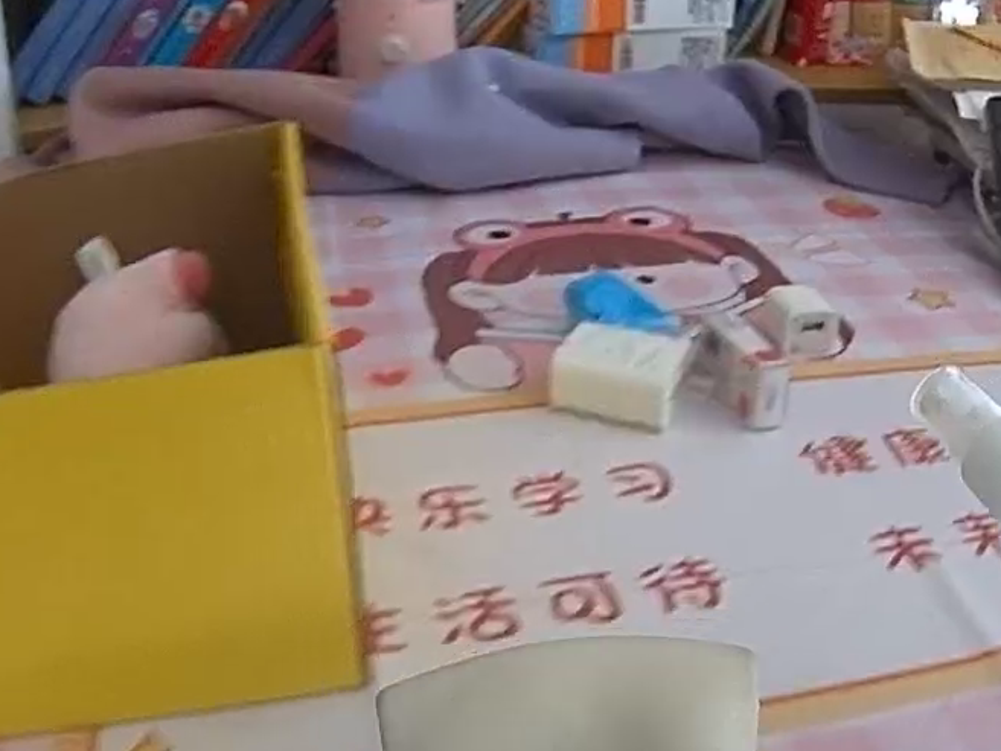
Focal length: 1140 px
### If someone said the small white block at x=604, y=370 is to the right of the pink plush toy at x=137, y=314 in this photo, would they be wrong?
no

### Moving the center of a region of interest from the pink plush toy at x=137, y=314 over to the small white block at x=604, y=370, is the horizontal move to the left or right?
right

### If the yellow box at x=37, y=555 were pushed to the right in the image, would it end up nearer the photo's centre?
yes

